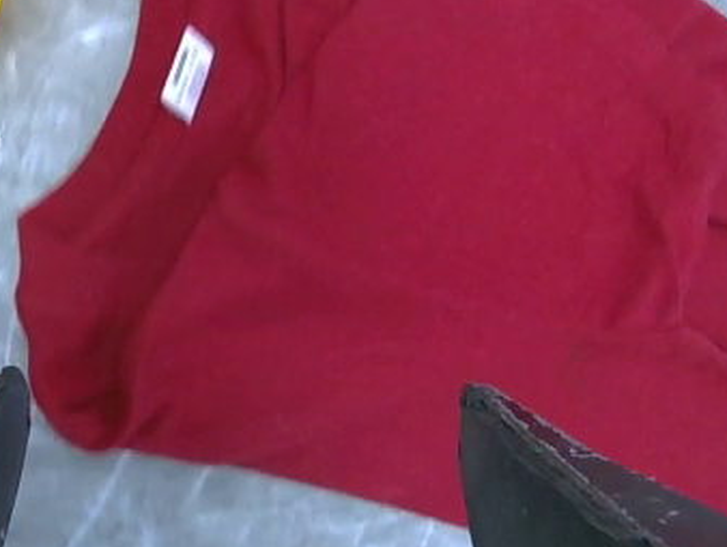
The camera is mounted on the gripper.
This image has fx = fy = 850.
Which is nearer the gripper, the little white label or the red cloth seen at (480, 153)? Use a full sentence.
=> When the red cloth and the little white label are compared by distance to the fingertips, the closer is the little white label.
